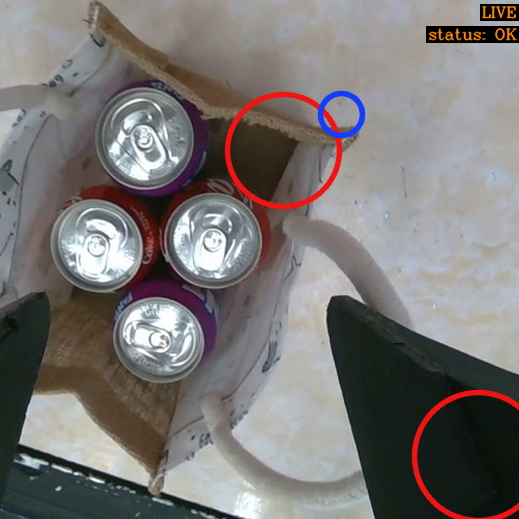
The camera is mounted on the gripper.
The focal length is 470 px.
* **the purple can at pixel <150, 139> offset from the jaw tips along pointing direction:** 12.1 cm
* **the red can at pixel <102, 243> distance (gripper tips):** 12.7 cm
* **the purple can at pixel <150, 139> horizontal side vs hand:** Left
